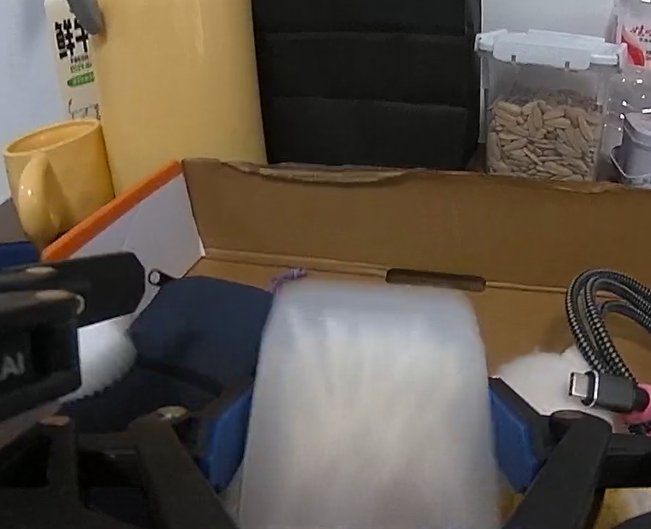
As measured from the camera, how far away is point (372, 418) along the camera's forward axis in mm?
110

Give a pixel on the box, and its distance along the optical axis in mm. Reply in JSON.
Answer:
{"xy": [443, 217], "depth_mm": 292}

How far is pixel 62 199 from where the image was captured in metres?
0.40

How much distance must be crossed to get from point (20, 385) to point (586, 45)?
0.44 metres

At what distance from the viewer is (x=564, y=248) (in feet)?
0.91

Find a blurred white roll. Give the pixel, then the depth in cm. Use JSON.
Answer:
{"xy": [371, 390], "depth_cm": 11.5}

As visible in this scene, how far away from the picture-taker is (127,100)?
381 millimetres

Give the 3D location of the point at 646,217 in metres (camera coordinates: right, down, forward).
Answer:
(0.172, -0.025, 0.252)

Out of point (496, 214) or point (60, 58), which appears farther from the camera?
point (60, 58)

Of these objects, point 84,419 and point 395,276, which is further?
point 395,276

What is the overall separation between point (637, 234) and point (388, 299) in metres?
0.20

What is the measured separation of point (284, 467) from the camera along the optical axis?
10.4cm

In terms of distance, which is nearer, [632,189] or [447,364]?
[447,364]

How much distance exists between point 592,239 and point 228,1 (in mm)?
308

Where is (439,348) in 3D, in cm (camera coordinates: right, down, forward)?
(2.6, 2.0, 12.2)

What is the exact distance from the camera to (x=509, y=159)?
16.81 inches

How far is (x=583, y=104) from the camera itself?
370mm

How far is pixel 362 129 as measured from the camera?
18.69 inches

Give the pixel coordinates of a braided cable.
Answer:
(631, 333)

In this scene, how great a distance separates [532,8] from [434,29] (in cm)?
14.2
